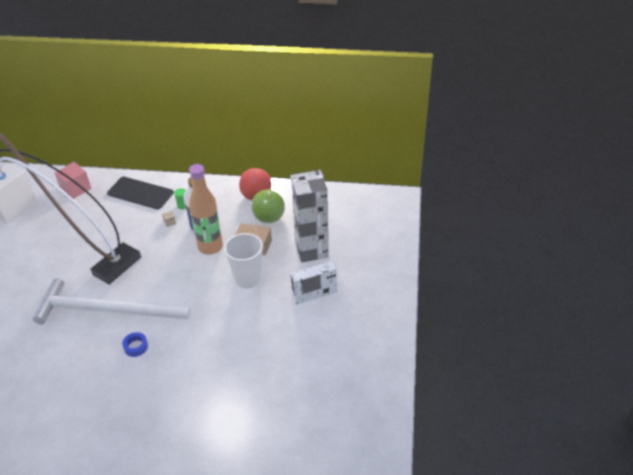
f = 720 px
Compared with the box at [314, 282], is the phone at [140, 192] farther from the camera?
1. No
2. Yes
2
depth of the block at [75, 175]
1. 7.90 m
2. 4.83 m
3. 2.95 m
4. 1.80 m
4
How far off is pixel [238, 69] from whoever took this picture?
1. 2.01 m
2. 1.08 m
1
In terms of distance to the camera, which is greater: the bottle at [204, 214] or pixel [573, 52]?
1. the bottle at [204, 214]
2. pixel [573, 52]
2
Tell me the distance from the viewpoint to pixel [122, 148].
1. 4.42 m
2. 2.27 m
2
